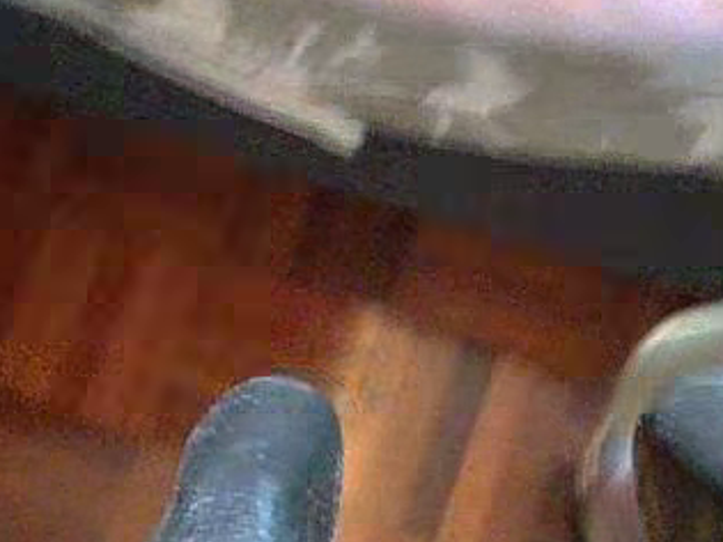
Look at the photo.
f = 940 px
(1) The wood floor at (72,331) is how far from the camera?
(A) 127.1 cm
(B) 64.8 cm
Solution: B
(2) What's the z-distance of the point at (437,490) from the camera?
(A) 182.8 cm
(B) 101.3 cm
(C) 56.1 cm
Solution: C
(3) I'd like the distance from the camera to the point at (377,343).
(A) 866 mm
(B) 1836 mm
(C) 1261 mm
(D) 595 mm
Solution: D
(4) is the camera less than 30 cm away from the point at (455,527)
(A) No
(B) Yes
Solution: A
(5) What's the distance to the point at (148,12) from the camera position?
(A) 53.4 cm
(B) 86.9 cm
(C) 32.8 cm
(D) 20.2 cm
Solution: C
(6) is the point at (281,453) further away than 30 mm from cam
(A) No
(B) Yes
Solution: B
